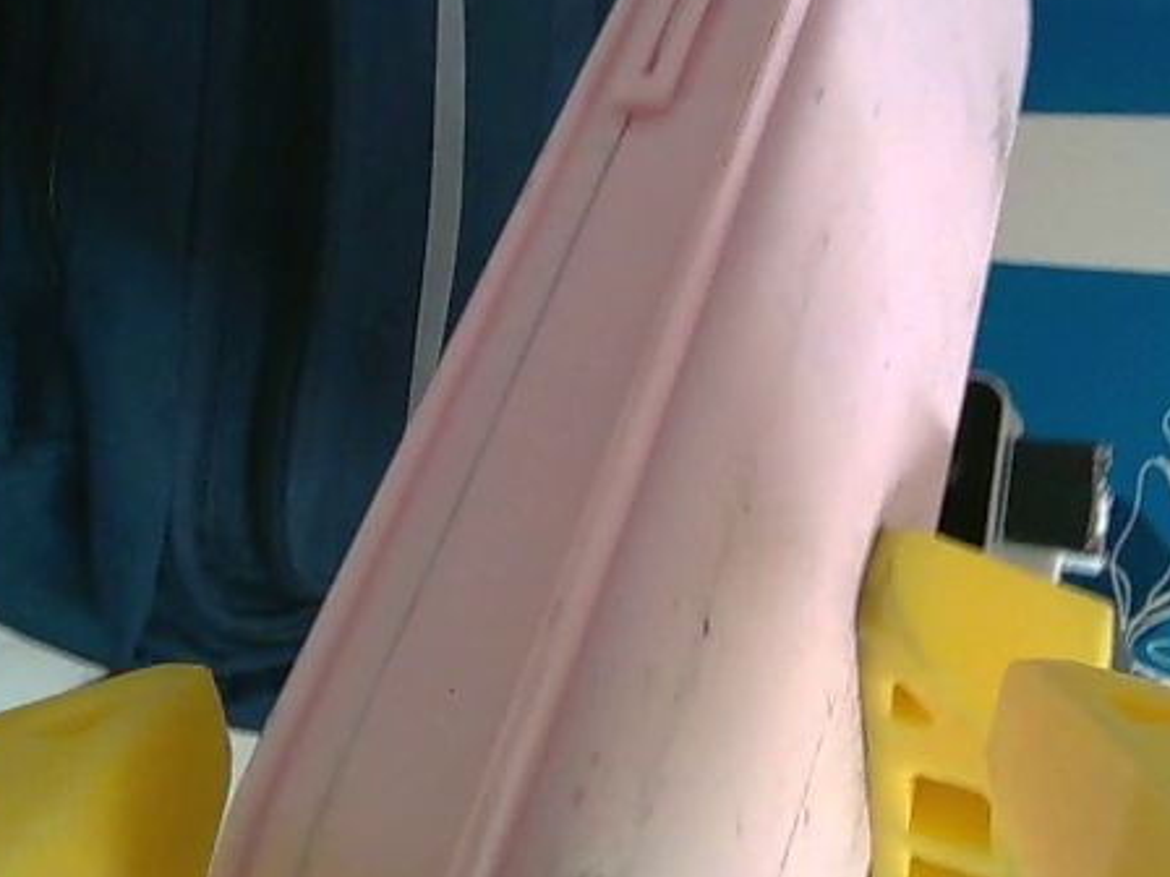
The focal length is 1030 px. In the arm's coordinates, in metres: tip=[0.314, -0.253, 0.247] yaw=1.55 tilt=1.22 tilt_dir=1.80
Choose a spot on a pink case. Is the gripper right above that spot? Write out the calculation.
Pink case: at (565, 737)
Going straight down, the gripper lands at: (608, 714)
Gap right in the image ≈ -0.020 m
Gap up in the image ≈ 0.012 m (measured parallel to the ground, though from here the point appears below the landing spot)
Image right, in the arm's axes = (cos(yaw), sin(yaw)) = (cos(1.55), sin(1.55)) = (0.021, 1.000)
Image up, in the arm's axes = (-sin(yaw), cos(yaw)) = (-1.000, 0.021)
Move = gap right × image right + gap up × image up = -0.020 × (0.021, 1.000) + 0.012 × (-1.000, 0.021) = (-0.012, -0.020) m
Goal = tip + move = (0.314, -0.253) + (-0.012, -0.020) = (0.302, -0.273) m
Distance to move = √((-0.012)² + (-0.020)²) = 0.023 m
Lined up (within 0.02 m)? 0.023 ≥ 0.02, so no
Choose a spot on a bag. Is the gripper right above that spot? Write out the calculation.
Bag: at (176, 27)
Going straight down, the gripper lands at: (608, 714)
Gap right in the image ≈ 0.107 m (measured parallel to the ground, though from here the point appears left of the landing spot)
Gap up in the image ≈ 0.073 m
Image right, in the arm's axes = (cos(yaw), sin(yaw)) = (cos(1.55), sin(1.55)) = (0.021, 1.000)
Image up, in the arm's axes = (-sin(yaw), cos(yaw)) = (-1.000, 0.021)
Move = gap right × image right + gap up × image up = 0.107 × (0.021, 1.000) + 0.073 × (-1.000, 0.021) = (-0.071, 0.109) m
Goal = tip + move = (0.314, -0.253) + (-0.071, 0.109) = (0.243, -0.144) m
Distance to move = √((-0.071)² + 0.109²) = 0.130 m
Lined up (within 0.02 m)? 0.130 ≥ 0.02, so no
